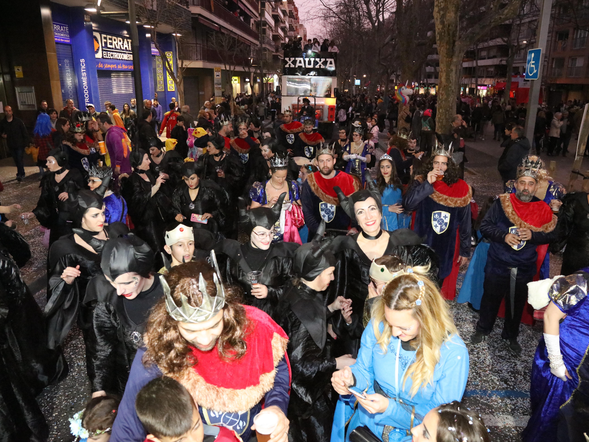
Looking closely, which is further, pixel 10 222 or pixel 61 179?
pixel 61 179

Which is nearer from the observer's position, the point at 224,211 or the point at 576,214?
the point at 576,214

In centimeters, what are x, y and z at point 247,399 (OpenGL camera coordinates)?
(-24, -90, -217)

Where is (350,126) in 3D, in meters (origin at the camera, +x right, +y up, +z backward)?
(1.98, 3.36, -15.14)

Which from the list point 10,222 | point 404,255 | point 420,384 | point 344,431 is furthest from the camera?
point 10,222

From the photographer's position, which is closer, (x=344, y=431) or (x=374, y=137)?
(x=344, y=431)

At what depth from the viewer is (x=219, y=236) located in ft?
17.9

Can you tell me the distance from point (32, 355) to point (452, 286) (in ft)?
16.4

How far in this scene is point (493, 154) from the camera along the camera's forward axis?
18518 millimetres

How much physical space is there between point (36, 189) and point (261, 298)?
10768mm

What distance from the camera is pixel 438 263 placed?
13.4ft

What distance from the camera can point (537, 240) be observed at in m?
4.36

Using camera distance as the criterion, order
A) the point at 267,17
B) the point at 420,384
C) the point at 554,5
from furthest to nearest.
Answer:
the point at 267,17 → the point at 554,5 → the point at 420,384

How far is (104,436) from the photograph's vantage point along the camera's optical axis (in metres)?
2.47

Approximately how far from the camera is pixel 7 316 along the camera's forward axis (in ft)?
10.4

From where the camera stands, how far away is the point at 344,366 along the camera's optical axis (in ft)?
8.82

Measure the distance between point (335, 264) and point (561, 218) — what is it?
3351 mm

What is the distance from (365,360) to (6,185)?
12.8 m

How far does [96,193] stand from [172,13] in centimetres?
2175

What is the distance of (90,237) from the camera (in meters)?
3.89

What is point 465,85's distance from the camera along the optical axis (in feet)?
203

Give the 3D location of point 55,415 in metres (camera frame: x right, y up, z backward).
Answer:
(-2.19, -1.78, -3.99)

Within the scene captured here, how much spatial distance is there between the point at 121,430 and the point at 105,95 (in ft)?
77.0
